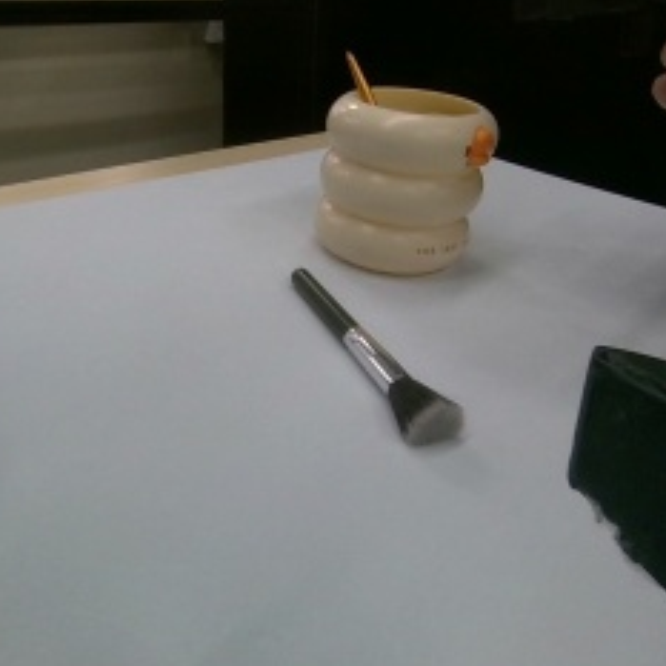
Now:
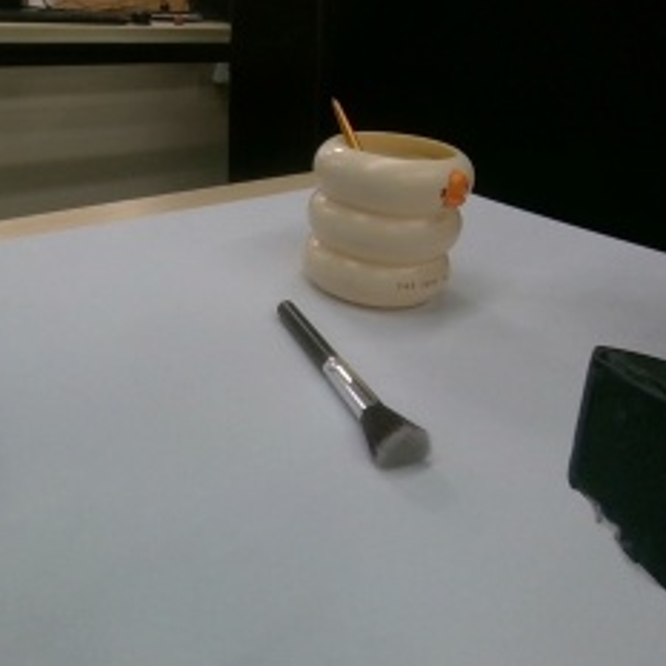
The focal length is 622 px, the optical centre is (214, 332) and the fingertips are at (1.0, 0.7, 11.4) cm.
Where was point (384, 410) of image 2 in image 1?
[413, 384]
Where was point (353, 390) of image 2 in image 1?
[378, 363]
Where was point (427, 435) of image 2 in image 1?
[460, 410]
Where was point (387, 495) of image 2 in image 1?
[416, 474]
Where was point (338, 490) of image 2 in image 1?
[368, 470]
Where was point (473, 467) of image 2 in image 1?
[505, 441]
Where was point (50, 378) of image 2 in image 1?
[53, 357]
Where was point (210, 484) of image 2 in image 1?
[231, 468]
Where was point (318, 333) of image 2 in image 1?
[337, 302]
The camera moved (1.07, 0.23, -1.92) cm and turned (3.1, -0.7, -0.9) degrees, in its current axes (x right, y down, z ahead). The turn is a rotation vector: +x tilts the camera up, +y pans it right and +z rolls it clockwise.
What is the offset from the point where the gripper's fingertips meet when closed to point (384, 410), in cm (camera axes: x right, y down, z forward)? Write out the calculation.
Same point in image 1: (413, 384)
Lens distortion: small
Corrected for the turn = (413, 384) rotated by (-3.1, 0.7, 0.9) degrees = (422, 422)
Disparity in x = 422 - 384 = 38 px
Pixels from centre = 422 - 214 = 208 px
Depth = (focal length * move right - pixels from centre * move ahead) / disparity = (622 * 1.07 - 208 * (-1.92)) / 38 = (665.54 - (-399.36)) / 38 = 1064.9 / 38 = 28.0 cm
Right of the camera = (x - centre x) * depth / focal length = (384 - 214) * 28.0 / 622 = 7.7 cm
Down from the camera = (y - centre y) * depth / focal length = (410 - 332) * 28.0 / 622 = 3.5 cm
Offset = (right, down, depth) - fingertips = (7.7, 3.5, 28.0) - (1.0, 0.7, 11.4) = (6.7, 2.8, 16.6) cm
Between the fingers? no
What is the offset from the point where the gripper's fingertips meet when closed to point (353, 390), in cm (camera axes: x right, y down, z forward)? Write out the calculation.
Same point in image 1: (378, 363)
Lens distortion: small
Corrected for the turn = (378, 363) rotated by (-3.1, 0.7, 0.9) degrees = (386, 400)
Disparity in x = 386 - 353 = 33 px
Pixels from centre = 386 - 214 = 172 px
Depth = (focal length * move right - pixels from centre * move ahead) / disparity = (622 * 1.07 - 172 * (-1.92)) / 33 = (665.54 - (-330.24)) / 33 = 995.78 / 33 = 30.2 cm
Right of the camera = (x - centre x) * depth / focal length = (353 - 214) * 30.2 / 622 = 6.7 cm
Down from the camera = (y - centre y) * depth / focal length = (390 - 332) * 30.2 / 622 = 2.8 cm
Offset = (right, down, depth) - fingertips = (6.7, 2.8, 30.2) - (1.0, 0.7, 11.4) = (5.7, 2.1, 18.8) cm
Between the fingers? no
